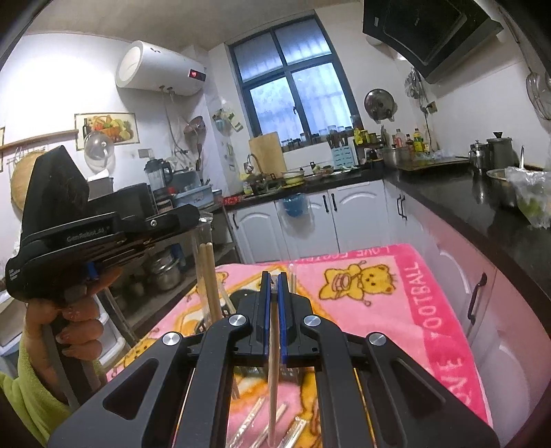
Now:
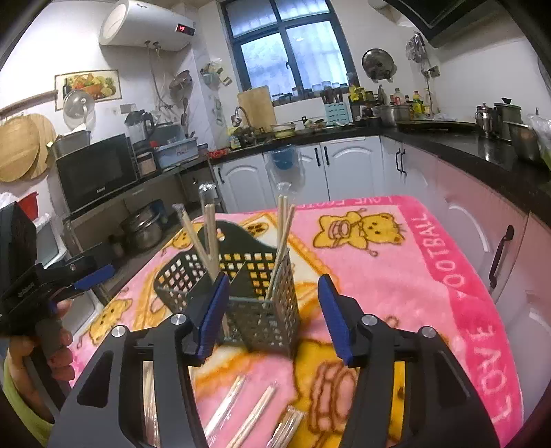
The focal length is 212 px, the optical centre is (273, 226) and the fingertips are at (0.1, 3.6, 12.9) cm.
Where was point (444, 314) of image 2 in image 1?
[419, 350]
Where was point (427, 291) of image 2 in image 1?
[406, 333]
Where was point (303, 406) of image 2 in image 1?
[306, 416]
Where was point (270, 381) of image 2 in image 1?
[283, 400]
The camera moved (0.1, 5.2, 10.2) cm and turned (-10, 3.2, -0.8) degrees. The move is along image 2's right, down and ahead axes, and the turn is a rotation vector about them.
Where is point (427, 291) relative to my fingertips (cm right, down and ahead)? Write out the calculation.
Same point in image 1: (406, 333)
Lens distortion: large, but it has little effect on this depth
With the camera's turn undone = (406, 333) rotated by (10, -3.2, 0.8) degrees = (381, 289)
Parallax in x = 381 - 427 = -46 px
Pixels from centre = 381 - 273 = 108 px
Depth = (focal length × move right - pixels from centre × move ahead) / parallax = (212 × 0.1 - 108 × 10.2) / (-46) = (21.2 - 1101.6) / (-46) = -1080.4 / (-46) = 23.5 cm
Right of the camera ≈ 22.1 cm
Down from the camera ≈ 9.4 cm
Offset = (right, down, depth) - fingertips = (22.1, 9.4, 23.5) - (0.1, 3.6, 12.9) = (22.0, 5.8, 10.6) cm
Between the fingers? no
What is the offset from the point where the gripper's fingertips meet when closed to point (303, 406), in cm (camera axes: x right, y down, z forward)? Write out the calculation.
Same point in image 1: (306, 416)
Lens distortion: too large to triangulate
Depth ≈ 16.6 cm
Right of the camera ≈ 3.2 cm
Down from the camera ≈ 19.5 cm
Offset = (right, down, depth) - fingertips = (3.2, 19.5, 16.6) - (0.1, 3.6, 12.9) = (3.1, 15.9, 3.7) cm
Between the fingers? no
